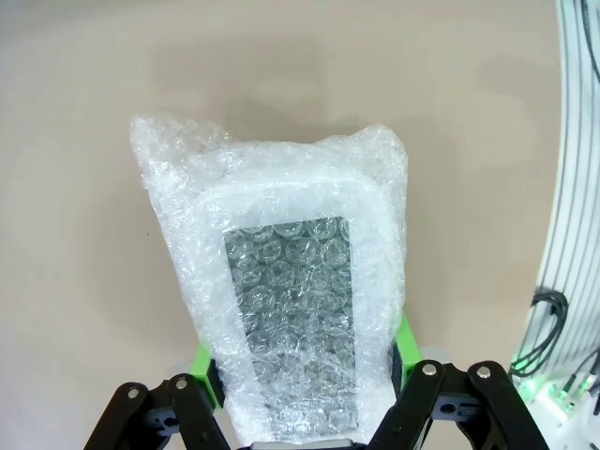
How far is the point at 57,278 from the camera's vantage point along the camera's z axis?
0.157 meters

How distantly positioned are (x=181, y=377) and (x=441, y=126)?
0.163 metres

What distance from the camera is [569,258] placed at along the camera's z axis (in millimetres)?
382

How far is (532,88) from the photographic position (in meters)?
0.160

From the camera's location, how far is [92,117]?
13.5cm

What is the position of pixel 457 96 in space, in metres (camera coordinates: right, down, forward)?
(0.081, -0.070, 0.157)

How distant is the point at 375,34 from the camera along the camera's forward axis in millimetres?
142

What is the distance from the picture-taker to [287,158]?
10.7 cm

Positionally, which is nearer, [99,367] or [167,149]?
[167,149]

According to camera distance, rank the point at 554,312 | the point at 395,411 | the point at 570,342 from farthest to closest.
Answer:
1. the point at 570,342
2. the point at 554,312
3. the point at 395,411

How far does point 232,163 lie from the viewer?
0.349ft

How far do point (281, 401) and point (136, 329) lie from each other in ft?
0.332

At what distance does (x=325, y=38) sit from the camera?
140mm

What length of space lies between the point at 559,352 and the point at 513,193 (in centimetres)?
47.9

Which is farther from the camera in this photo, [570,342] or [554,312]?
[570,342]

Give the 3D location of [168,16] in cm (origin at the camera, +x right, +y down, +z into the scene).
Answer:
(-6.1, -9.7, 12.5)

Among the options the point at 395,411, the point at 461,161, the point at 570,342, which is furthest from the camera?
the point at 570,342

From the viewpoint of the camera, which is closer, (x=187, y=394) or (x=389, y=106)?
(x=187, y=394)

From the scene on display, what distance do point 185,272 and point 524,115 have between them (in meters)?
0.198

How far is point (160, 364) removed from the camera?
0.602 ft

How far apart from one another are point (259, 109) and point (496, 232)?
6.11 inches

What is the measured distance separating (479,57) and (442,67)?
2.7 centimetres

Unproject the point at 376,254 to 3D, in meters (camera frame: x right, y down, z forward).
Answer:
(0.023, 0.008, 0.106)
